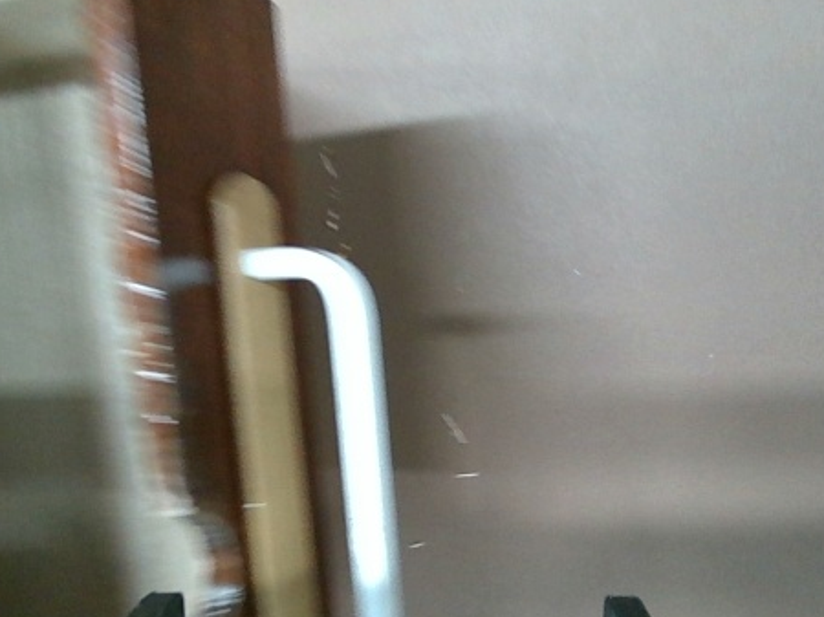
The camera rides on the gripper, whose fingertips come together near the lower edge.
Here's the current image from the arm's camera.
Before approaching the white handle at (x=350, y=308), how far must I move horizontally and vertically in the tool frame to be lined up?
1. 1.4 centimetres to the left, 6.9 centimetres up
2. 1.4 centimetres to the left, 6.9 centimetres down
1.
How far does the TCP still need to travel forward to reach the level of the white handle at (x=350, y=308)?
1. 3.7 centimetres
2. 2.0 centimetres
1.
